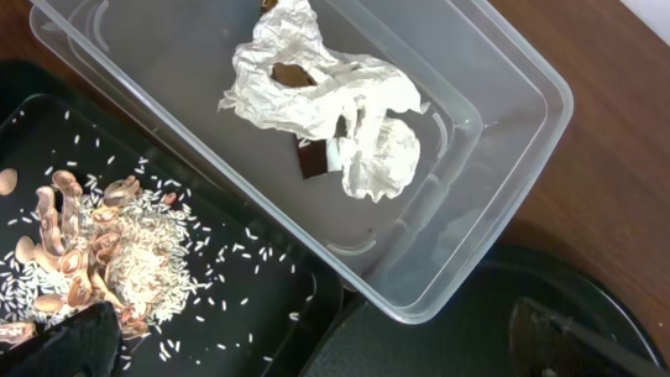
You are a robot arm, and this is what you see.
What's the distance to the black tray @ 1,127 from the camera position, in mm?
The range from the camera to the black tray @ 1,127 is 273 mm.

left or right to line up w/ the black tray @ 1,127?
In this image, the black tray @ 1,127 sits on the gripper's left.

